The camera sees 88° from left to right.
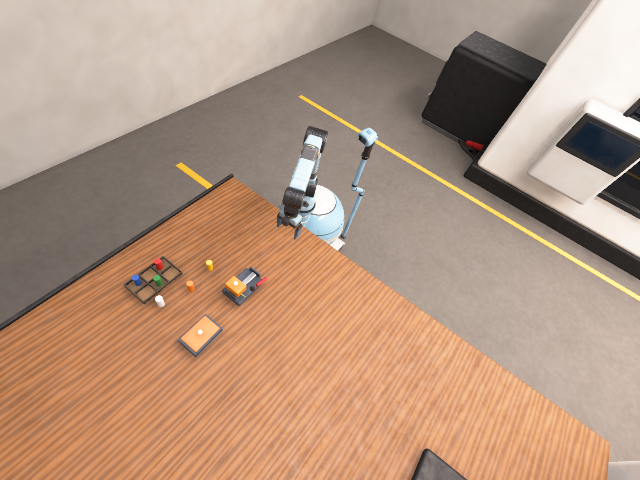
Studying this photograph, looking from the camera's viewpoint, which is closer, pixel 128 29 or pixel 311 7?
pixel 128 29

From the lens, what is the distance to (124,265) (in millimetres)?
1623

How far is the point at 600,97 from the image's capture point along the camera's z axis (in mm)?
2963

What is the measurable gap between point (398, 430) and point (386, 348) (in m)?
0.353

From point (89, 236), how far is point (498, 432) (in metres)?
3.120

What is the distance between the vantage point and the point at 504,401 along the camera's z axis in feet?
5.219

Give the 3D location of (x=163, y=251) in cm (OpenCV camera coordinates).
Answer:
(-81.0, 6.0, 170.8)

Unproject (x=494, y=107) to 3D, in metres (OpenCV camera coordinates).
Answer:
(2.139, -1.624, 4.045)

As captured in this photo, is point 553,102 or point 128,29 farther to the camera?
point 553,102

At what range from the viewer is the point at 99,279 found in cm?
155.9

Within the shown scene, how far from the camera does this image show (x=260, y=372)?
145.6 centimetres

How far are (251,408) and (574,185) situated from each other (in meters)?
3.619

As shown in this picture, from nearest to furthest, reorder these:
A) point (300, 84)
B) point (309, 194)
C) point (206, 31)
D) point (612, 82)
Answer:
point (309, 194) < point (612, 82) < point (206, 31) < point (300, 84)

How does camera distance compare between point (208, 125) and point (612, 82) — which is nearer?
point (612, 82)

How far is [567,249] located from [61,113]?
529.7 cm

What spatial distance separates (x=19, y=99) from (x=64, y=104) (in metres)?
0.320

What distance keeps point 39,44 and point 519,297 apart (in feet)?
15.074

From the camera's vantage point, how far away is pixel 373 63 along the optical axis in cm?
556.7

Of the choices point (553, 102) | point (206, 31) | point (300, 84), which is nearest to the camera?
point (553, 102)

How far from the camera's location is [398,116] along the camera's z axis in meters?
4.740

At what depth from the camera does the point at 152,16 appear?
302.5 centimetres

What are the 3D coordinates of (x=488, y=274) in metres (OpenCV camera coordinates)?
(1.698, 0.348, 3.325)

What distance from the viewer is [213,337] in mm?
1476
